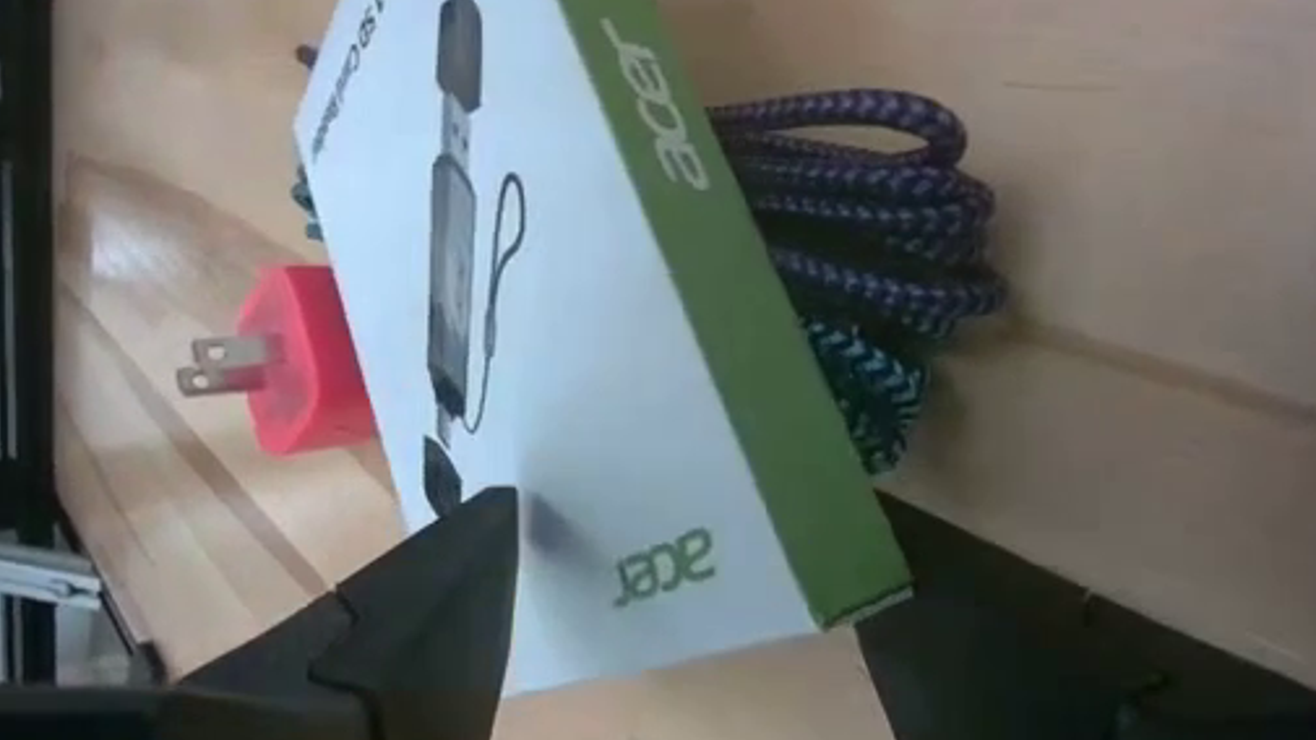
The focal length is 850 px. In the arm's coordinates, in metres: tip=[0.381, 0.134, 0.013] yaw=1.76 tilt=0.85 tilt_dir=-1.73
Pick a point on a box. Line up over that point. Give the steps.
Box: pixel (590, 368)
Spot straight below the gripper: (681, 516)
Offset right in the picture ~ 0.004 m
Offset up in the picture ~ 0.022 m
Picture right, in the arm's axes = (cos(yaw), sin(yaw)) = (cos(1.76), sin(1.76)) = (-0.188, 0.982)
Picture up, in the arm's axes = (-sin(yaw), cos(yaw)) = (-0.982, -0.188)
Move = offset right * picture right + offset up * picture up = 0.004 * (-0.188, 0.982) + 0.022 * (-0.982, -0.188) = (-0.022, 0.000) m
New position = tip + move = (0.381, 0.134) + (-0.022, 0.000) = (0.359, 0.134) m
Distance to move = sqrt((-0.022)**2 + 0.000**2) = 0.022 m
Lined up before the move (within 0.02 m)? 0.022 >= 0.02, so no
